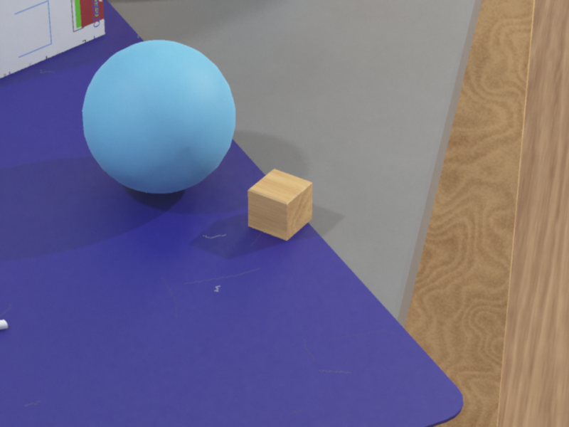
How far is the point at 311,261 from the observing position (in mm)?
786

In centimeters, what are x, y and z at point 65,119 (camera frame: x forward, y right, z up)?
(88.0, -10.3, 4.4)

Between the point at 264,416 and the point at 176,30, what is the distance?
30.6 cm

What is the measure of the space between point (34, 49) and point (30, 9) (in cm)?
2.2

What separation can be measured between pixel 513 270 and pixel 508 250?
0.361 m

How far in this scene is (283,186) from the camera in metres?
0.798

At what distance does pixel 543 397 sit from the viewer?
1799 mm

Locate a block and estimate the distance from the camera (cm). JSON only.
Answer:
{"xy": [279, 204], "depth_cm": 78.9}

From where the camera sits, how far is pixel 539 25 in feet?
7.914

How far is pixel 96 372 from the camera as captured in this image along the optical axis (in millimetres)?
725

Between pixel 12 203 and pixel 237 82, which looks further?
pixel 237 82

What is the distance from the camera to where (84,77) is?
912 millimetres

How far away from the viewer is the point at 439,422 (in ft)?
2.304

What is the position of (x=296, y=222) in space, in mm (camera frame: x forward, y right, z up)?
(800, 5, -4)

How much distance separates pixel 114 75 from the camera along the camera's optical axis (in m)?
0.794

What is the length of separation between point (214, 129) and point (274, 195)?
0.038 m

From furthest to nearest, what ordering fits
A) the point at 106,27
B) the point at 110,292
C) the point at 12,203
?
the point at 106,27, the point at 12,203, the point at 110,292

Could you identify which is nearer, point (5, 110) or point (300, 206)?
point (300, 206)
